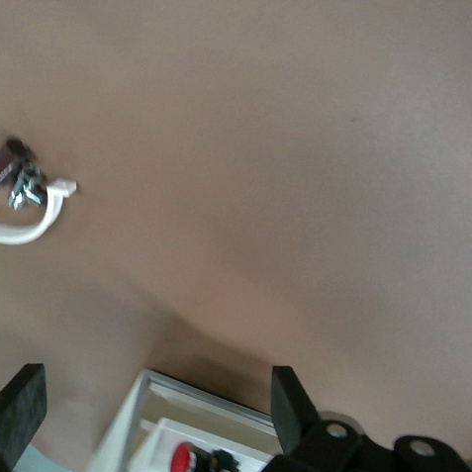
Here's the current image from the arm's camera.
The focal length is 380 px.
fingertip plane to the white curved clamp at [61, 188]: 28.3 cm
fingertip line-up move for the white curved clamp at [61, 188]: Left: 12.8 cm / up: 9.9 cm
